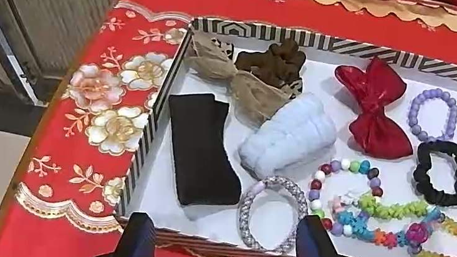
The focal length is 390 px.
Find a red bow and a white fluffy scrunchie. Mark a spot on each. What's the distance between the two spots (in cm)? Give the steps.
Red bow: at (375, 113), depth ≈ 33.8 cm
White fluffy scrunchie: at (288, 135), depth ≈ 30.4 cm
Offset in the image plane ≈ 9.2 cm
Depth offset = 33.8 − 30.4 = 3.4 cm
Distance = √(offset in the image plane² + depth offset²) = √(9.2² + 3.4²) = 9.8 cm
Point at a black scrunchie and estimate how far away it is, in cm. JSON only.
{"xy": [442, 174], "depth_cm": 32.0}
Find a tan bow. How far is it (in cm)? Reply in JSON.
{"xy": [229, 73], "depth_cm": 35.1}
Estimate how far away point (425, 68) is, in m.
0.366
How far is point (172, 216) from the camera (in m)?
0.305
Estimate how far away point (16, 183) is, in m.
0.310
